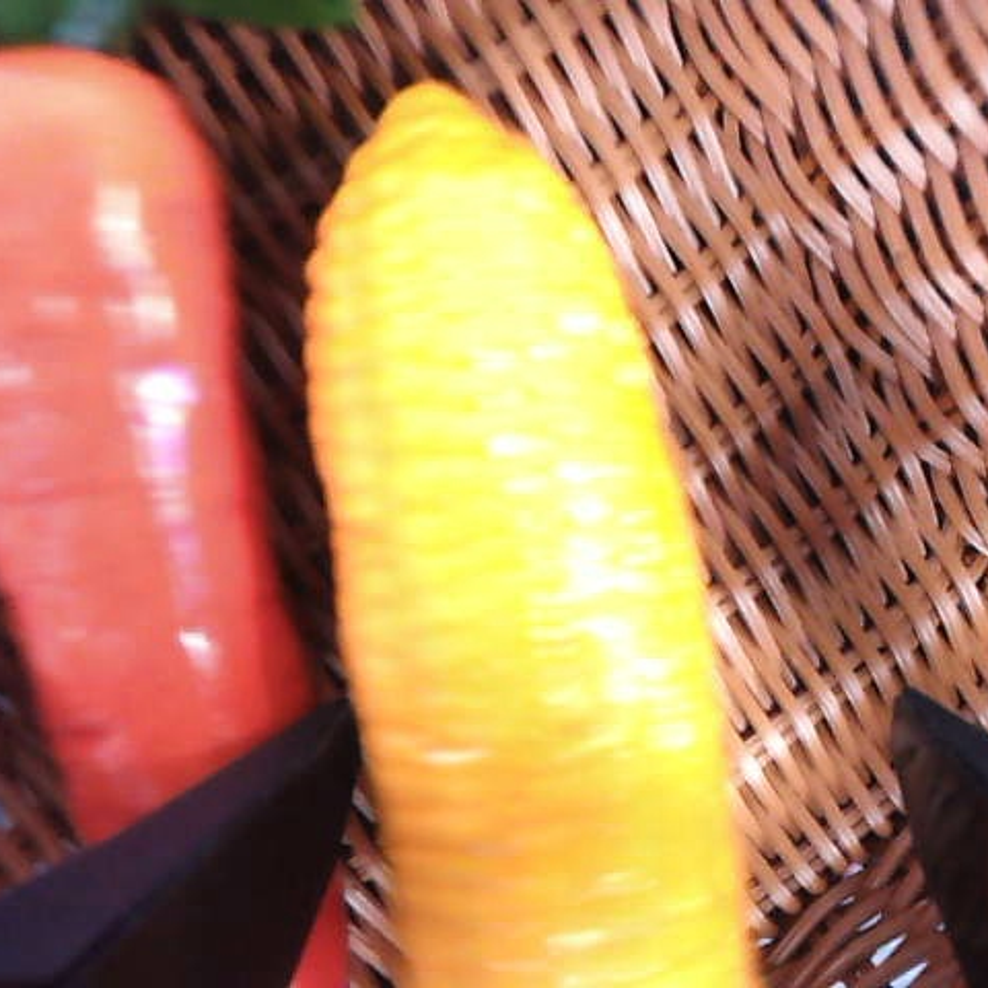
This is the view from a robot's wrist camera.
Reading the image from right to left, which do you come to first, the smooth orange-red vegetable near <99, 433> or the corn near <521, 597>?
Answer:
the corn
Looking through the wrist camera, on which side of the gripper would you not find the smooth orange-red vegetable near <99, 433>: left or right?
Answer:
right
